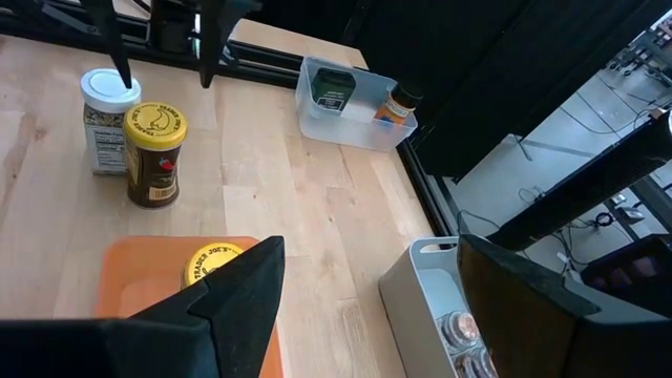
The vertical direction in the image that takes the gripper away from the dark lid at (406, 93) is down.
The side of the image the yellow-lidded jar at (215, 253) must move toward to reach the dark lid is the right.
toward the yellow-lidded jar, the camera-relative depth direction for the dark lid: closer
In image terms, the vertical direction the yellow-lidded jar must move to reach the dark lid is up.
